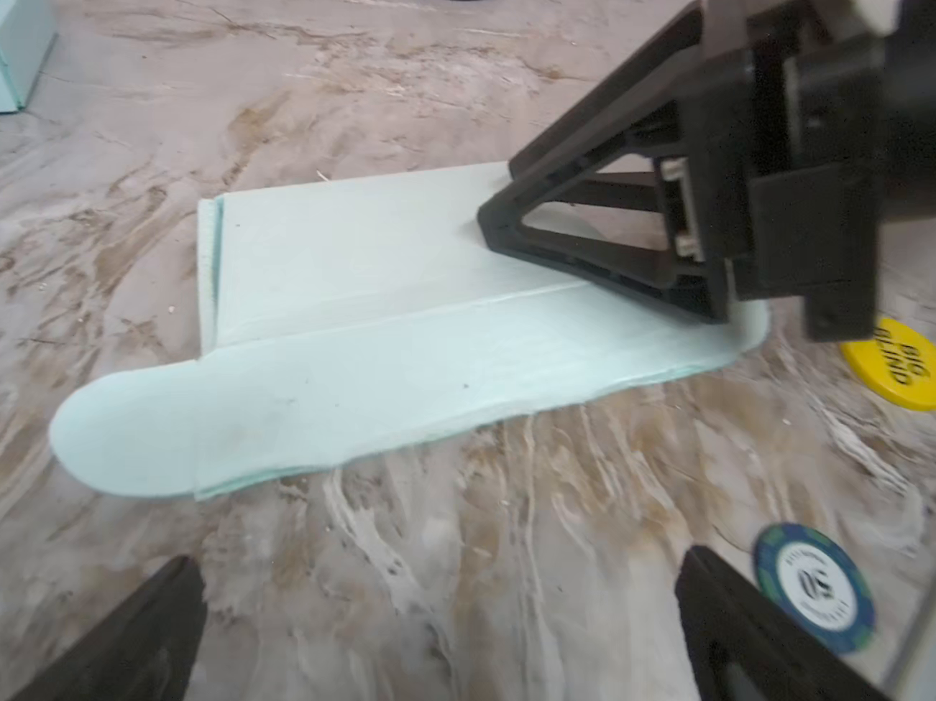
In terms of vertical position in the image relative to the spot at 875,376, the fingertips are further down.
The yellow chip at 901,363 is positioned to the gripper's right.
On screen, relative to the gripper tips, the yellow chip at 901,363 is higher.
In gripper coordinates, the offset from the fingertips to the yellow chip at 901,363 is 9.1 inches to the right, 1.6 inches down and 5.4 inches forward.
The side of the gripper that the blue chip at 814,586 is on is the right.
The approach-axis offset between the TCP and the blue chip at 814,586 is 2.0 inches.
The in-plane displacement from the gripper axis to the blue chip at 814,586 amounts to 5.4 inches to the right and 2.9 inches down.
